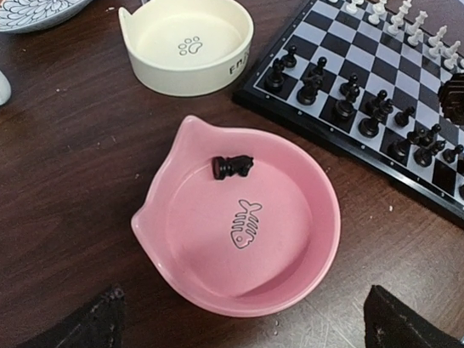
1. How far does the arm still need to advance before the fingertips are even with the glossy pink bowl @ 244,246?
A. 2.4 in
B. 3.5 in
B.
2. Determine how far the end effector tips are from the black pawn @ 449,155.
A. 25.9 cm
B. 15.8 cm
A.
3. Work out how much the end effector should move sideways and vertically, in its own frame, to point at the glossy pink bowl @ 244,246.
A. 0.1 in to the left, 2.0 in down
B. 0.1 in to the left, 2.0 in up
A.
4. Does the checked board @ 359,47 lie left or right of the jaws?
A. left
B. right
B.
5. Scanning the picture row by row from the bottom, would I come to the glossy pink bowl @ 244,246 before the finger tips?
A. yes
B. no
B.
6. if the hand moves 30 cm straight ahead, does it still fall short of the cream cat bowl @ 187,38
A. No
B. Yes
A.
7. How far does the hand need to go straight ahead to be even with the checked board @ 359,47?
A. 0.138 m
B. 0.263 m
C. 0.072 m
B.
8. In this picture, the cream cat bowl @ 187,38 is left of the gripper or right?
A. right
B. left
B.
